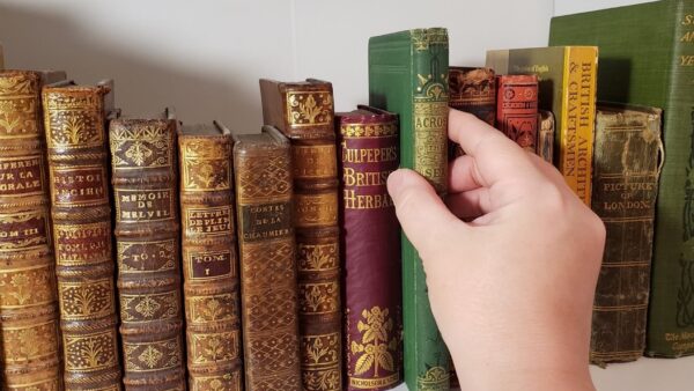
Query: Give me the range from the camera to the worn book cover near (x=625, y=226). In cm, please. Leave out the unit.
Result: 58.1
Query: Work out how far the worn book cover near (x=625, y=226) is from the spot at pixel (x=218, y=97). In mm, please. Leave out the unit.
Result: 267
